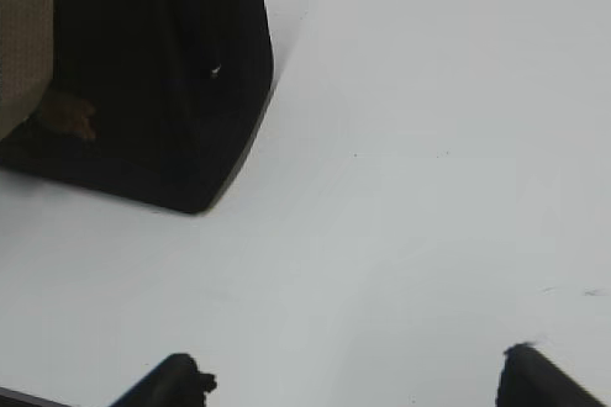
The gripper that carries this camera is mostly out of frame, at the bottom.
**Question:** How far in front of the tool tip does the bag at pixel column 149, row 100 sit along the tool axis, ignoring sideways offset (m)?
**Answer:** 0.271 m.

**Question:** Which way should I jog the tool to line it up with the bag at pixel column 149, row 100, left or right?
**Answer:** Left.

